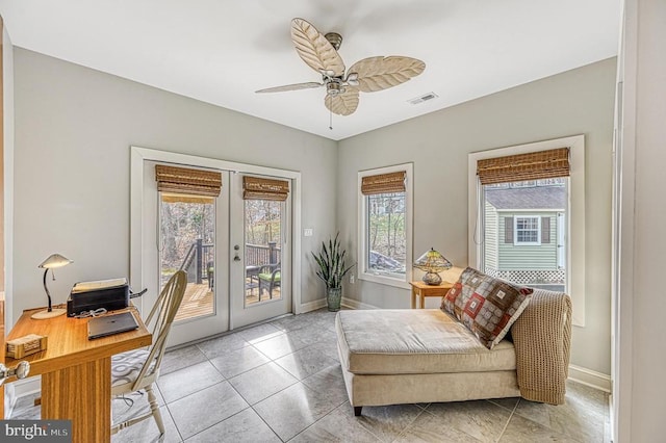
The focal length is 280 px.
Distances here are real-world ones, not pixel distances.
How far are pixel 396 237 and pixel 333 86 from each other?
91.1 inches

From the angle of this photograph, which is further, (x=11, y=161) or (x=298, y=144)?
(x=298, y=144)

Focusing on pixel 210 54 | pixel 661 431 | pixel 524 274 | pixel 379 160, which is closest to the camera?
pixel 661 431

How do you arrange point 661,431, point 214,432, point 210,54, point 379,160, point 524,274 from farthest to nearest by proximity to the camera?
point 379,160, point 524,274, point 210,54, point 214,432, point 661,431

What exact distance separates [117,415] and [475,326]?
8.58 feet

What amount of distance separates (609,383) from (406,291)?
6.22 ft

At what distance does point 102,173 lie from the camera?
2.49m

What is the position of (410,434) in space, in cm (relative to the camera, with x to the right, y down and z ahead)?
(49, 134, 179)

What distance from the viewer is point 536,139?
8.54 feet

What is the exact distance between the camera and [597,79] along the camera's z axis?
7.48 ft

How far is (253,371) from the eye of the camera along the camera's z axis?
8.25 ft

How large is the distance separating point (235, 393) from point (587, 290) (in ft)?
9.69

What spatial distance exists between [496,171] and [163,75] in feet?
10.7

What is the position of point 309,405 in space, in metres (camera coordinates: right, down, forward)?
(-0.17, 1.34, 2.07)

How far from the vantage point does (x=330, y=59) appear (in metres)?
1.76

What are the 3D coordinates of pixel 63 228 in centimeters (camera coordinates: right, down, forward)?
(-218, 5, 231)

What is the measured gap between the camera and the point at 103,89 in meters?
2.49

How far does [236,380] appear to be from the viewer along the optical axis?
7.82ft

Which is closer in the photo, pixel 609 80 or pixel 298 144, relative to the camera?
pixel 609 80

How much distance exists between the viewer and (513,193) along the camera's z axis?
2814mm

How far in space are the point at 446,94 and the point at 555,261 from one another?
1.89m

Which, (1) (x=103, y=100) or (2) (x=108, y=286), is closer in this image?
(2) (x=108, y=286)

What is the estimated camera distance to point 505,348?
1989 mm
